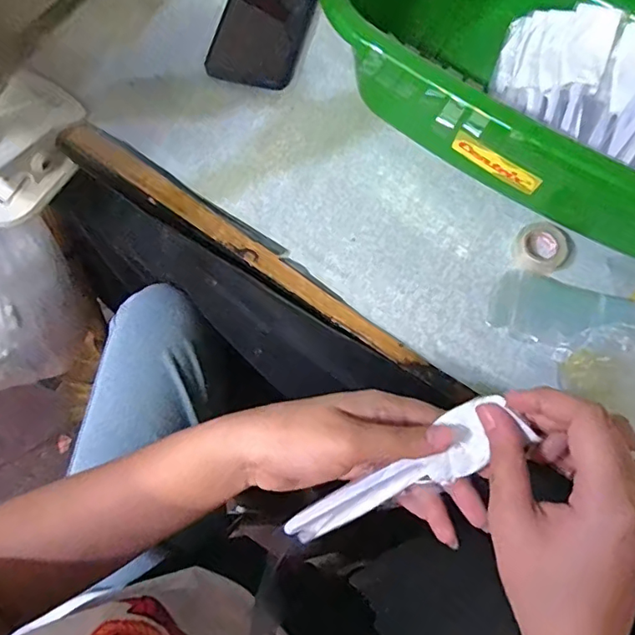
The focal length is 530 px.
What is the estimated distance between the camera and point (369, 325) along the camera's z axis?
1.391ft

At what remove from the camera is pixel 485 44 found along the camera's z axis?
0.520 meters

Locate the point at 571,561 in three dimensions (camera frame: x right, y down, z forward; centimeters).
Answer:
(11.3, 10.9, 23.8)

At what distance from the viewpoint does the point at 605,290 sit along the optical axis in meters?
0.433

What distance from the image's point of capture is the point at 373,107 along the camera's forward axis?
19.01 inches

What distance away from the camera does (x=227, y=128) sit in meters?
0.488

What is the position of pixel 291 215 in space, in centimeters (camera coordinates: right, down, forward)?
(-2.3, -8.7, 45.6)

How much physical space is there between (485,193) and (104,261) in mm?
477

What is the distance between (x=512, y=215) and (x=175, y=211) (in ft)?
0.949

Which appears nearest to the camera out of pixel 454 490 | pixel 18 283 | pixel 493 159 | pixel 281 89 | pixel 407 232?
pixel 454 490

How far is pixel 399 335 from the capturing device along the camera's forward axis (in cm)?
42.0

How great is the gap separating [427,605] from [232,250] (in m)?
0.432

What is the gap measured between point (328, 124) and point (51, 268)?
38.3 centimetres

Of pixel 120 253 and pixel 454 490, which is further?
pixel 120 253

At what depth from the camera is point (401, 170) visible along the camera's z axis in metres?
0.469

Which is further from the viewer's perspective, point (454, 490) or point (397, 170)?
point (397, 170)

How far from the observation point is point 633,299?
1.406ft

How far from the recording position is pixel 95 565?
34.2cm

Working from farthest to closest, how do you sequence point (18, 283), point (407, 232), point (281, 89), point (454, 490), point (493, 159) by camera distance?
point (18, 283)
point (281, 89)
point (407, 232)
point (493, 159)
point (454, 490)

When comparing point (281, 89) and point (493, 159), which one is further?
point (281, 89)

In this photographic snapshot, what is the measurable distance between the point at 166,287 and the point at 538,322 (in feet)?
1.299

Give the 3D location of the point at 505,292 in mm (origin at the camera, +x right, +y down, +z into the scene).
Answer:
(154, -20, 434)

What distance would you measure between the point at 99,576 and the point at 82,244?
421mm
